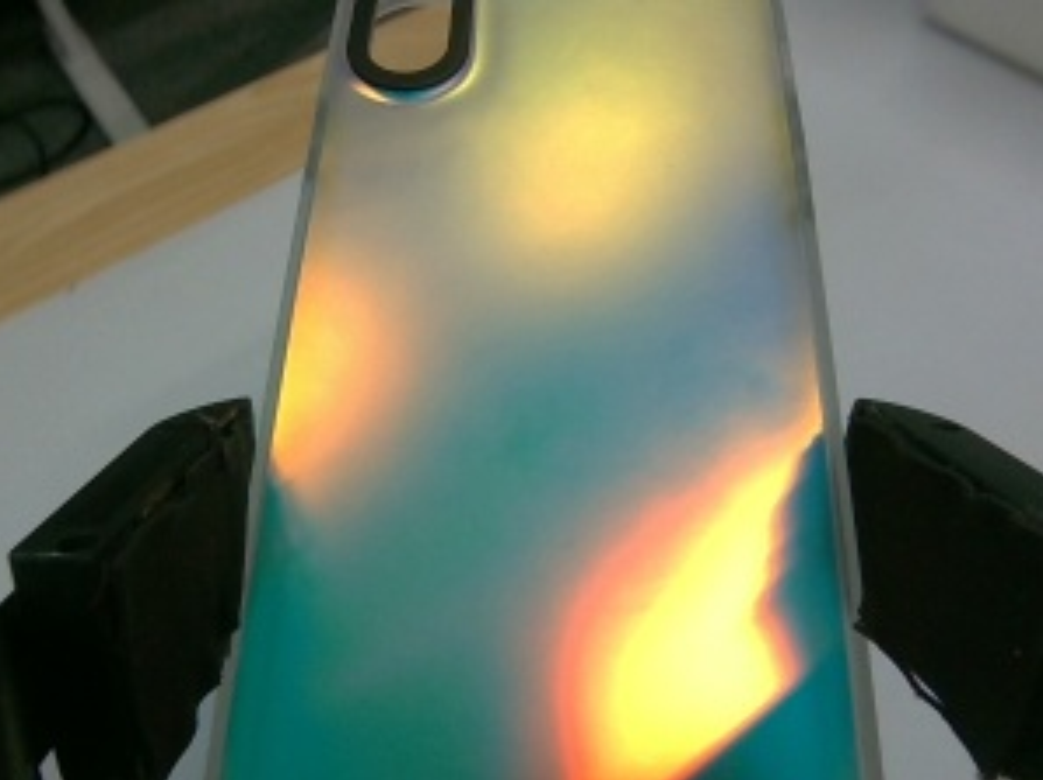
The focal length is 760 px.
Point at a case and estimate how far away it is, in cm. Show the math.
Pixel: (551, 655)
Endpoints: (274, 419), (834, 419)
Span in pixels = 834 - 274 = 560 px
Real span ≈ 6.0 cm
Distance = focal length × real span / span in pixels = 760 × 6.0 / 560 = 8.1 cm
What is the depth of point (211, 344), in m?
0.257
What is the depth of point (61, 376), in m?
0.252
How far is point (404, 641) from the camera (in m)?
0.075
